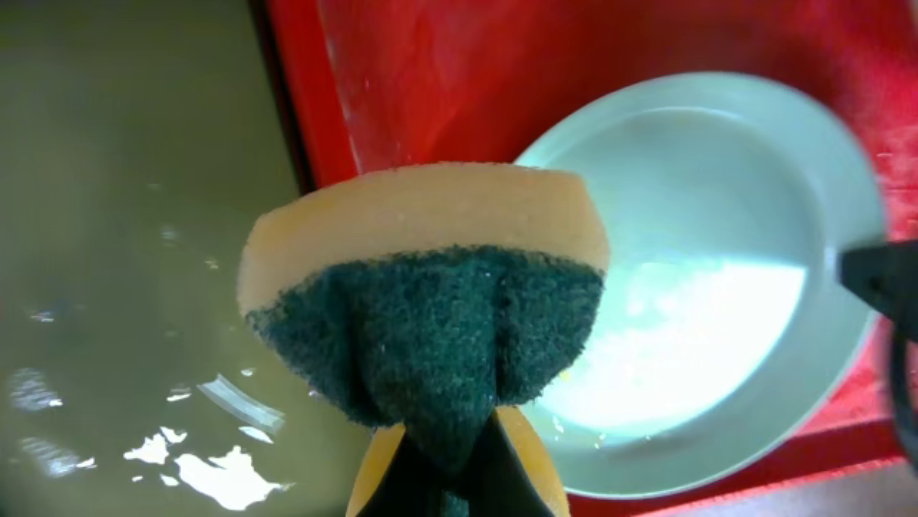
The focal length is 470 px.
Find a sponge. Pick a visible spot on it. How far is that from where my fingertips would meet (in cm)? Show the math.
Where the fingertips would meet: at (456, 424), depth ≈ 9.5 cm
Sponge: at (422, 273), depth ≈ 6.1 cm
Forward = object depth - fingertip depth = 6.1 - 9.5 = -3.4 cm
Right of the fingertips ≈ -0.4 cm
Down from the fingertips ≈ -3.2 cm
Distance = √(forward² + right² + down²) = √((-3.4)² + (-0.4)² + (-3.2)²) = 4.7 cm
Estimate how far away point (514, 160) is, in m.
0.18
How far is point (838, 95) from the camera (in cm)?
19.0
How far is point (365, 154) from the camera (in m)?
0.18
